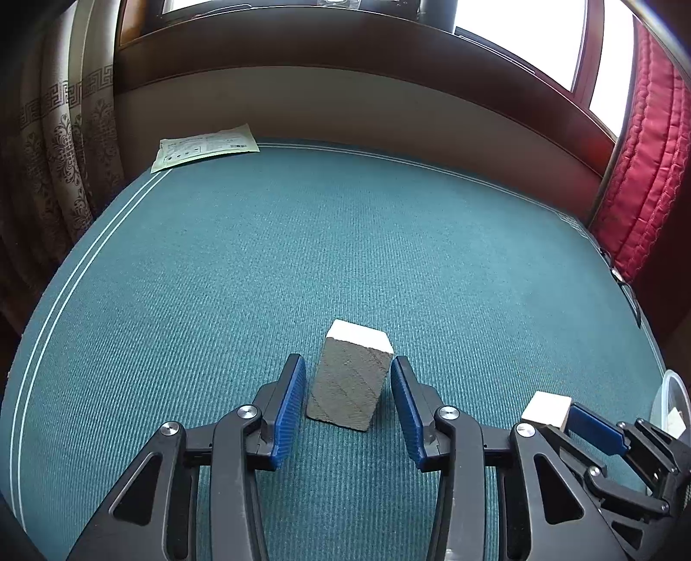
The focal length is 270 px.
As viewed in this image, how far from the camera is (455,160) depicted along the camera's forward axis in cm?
40.0

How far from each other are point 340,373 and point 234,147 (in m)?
0.319

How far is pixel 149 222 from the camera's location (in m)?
0.184

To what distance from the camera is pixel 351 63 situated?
11.64 inches

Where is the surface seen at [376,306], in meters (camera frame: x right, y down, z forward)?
(0.019, 0.009, 0.165)

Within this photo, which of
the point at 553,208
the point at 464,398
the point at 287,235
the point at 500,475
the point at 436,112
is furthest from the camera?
the point at 553,208

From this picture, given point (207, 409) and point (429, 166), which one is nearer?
point (207, 409)

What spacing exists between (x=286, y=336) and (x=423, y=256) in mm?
126

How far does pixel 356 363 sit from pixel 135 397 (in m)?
0.117

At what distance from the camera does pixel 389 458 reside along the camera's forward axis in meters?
0.105

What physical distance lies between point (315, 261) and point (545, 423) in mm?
179

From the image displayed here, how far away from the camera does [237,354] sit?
0.419 ft

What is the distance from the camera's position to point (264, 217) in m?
0.206

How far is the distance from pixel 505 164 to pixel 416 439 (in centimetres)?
51.6

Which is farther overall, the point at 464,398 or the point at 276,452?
the point at 464,398

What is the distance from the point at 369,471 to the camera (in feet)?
0.328

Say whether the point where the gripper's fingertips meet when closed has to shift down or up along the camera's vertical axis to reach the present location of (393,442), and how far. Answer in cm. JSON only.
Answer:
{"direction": "down", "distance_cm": 3.7}

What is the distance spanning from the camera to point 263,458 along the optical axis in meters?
0.065

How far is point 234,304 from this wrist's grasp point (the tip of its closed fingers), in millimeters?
73

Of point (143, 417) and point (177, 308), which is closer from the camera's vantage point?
point (143, 417)

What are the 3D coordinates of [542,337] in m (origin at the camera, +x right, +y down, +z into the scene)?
(0.157, 0.037, 0.168)

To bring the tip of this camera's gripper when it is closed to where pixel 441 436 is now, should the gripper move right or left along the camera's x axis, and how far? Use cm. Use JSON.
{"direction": "right", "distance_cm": 3.0}

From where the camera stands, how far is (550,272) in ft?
0.761

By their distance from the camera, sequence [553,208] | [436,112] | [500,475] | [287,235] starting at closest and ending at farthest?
[500,475], [287,235], [436,112], [553,208]

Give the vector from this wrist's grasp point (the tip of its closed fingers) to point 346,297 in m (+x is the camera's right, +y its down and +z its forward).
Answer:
(0.001, -0.031, 0.034)

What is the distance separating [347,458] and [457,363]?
8.4cm

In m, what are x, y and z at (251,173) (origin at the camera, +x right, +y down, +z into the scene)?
(-0.101, -0.127, 0.255)
